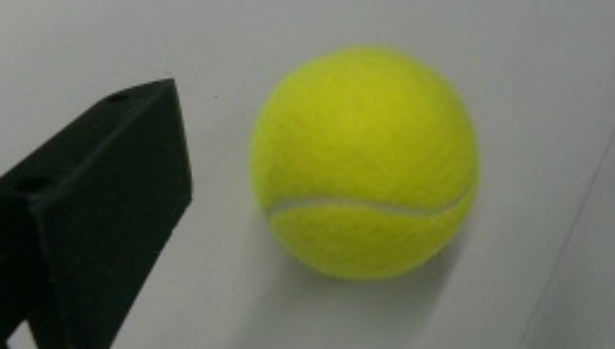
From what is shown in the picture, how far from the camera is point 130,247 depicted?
0.272 feet

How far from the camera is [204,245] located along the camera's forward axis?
175 millimetres

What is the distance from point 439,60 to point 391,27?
2.6 centimetres

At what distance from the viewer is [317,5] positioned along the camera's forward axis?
0.22 meters

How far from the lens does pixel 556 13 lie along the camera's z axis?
22.8 cm

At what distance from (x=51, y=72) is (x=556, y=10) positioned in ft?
0.71

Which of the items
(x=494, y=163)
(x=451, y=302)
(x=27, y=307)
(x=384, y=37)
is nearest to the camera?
(x=27, y=307)

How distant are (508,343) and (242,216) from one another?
98 millimetres

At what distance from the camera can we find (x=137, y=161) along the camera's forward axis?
0.277ft

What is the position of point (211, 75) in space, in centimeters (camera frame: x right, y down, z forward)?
(-3.6, -3.8, 20.3)

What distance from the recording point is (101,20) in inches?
8.31

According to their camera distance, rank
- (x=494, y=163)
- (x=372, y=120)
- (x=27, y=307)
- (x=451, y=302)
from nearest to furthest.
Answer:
(x=27, y=307) < (x=372, y=120) < (x=451, y=302) < (x=494, y=163)

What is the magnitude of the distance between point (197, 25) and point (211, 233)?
8.8 centimetres

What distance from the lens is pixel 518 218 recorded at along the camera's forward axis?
0.18 m

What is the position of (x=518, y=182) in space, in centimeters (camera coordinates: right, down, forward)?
(8.1, 0.3, 19.1)

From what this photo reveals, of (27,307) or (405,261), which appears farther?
(405,261)

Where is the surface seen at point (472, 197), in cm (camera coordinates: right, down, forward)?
(4.6, 0.6, 14.1)

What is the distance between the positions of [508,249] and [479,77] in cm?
7.5

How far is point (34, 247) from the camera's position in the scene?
6.8cm

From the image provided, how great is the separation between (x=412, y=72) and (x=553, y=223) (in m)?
0.09

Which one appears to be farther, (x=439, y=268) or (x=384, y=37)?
(x=384, y=37)

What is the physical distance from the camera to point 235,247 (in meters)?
0.17

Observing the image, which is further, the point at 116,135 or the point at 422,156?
the point at 422,156
